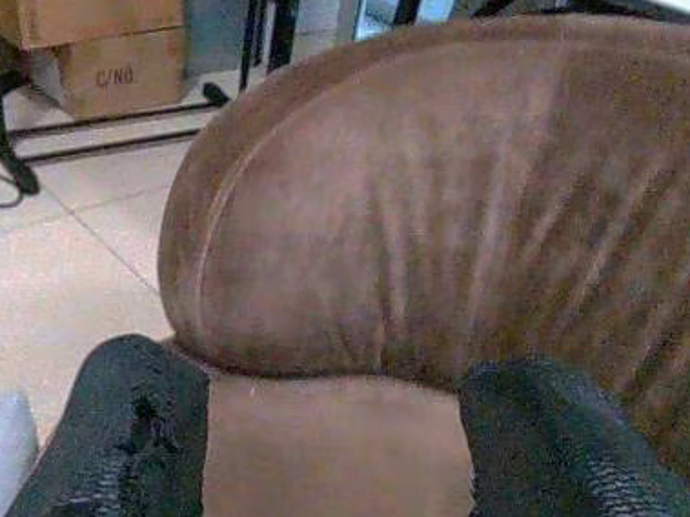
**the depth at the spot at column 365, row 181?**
~66.2 cm

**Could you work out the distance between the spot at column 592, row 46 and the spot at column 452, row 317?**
~26.9 cm

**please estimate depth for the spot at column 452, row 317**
~71.1 cm

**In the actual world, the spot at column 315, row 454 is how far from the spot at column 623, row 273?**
~29.9 cm

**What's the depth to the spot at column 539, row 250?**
~67.4 cm

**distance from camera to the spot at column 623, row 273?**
~64.3 cm

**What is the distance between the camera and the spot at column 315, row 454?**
~61.9 cm

